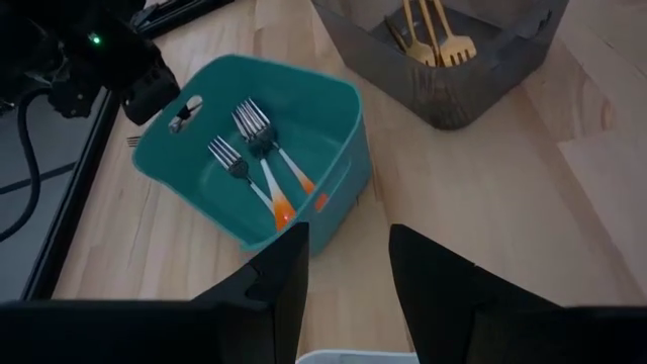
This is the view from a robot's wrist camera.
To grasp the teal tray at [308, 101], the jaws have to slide left.
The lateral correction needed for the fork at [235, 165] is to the left.
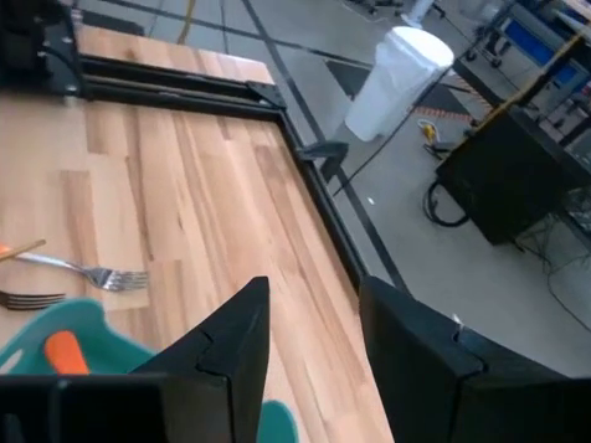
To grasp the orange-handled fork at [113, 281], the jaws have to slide left.
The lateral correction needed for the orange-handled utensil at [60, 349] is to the left.
